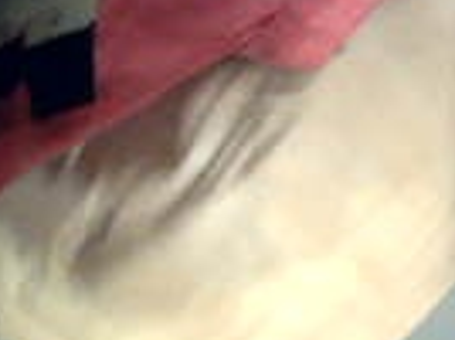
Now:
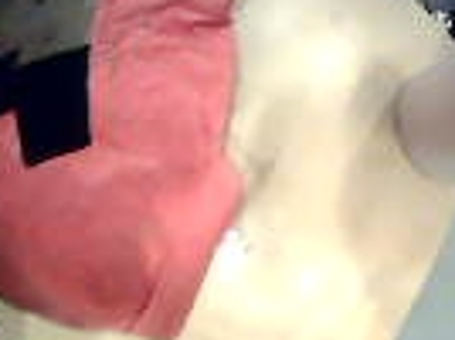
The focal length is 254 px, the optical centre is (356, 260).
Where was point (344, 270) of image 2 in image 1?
[444, 160]
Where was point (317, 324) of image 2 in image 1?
[383, 229]
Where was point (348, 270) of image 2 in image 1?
[448, 162]
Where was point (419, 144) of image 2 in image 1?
out of view
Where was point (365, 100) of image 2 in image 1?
out of view
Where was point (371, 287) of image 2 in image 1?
out of view
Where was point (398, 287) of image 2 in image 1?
out of view
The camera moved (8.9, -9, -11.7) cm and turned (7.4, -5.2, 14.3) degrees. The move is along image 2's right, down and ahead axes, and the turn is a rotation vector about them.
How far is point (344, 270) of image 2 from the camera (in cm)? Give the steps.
Same point in image 1: (444, 160)
Lens distortion: too large to triangulate
Estimated depth ≈ 32.3 cm
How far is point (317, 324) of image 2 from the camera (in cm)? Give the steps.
Same point in image 1: (383, 229)
Lens distortion: small
Without the rotation = (383, 229) rotated by (-7.4, 5.2, -14.3) degrees = (402, 253)
Disparity in x = 402 − 317 = 85 px
Pixels from centre = 402 − 356 = 46 px
Depth = (focal length × move right − pixels from centre × move ahead) / disparity = (254 × 8.9 − 46 × (-11.7)) / 85 = (2260.6 − (-538.2)) / 85 = 2798.8 / 85 = 32.9 cm
